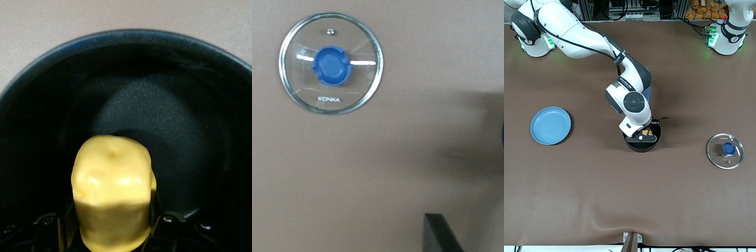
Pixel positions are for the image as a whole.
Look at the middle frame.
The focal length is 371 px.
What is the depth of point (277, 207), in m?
0.65
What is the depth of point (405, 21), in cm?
62.2
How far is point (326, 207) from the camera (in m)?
0.65
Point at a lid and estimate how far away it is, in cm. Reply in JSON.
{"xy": [331, 63], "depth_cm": 56.6}
